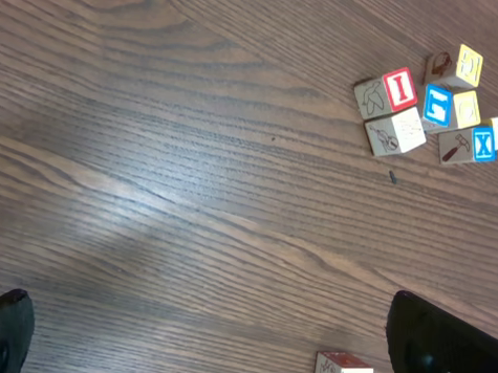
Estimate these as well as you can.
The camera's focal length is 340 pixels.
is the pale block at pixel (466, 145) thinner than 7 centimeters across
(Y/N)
Y
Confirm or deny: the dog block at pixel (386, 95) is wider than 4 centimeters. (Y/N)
N
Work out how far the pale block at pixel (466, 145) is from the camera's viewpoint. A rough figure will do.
Roughly 30 centimeters.
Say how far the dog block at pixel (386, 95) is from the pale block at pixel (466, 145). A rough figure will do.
That's roughly 11 centimeters.
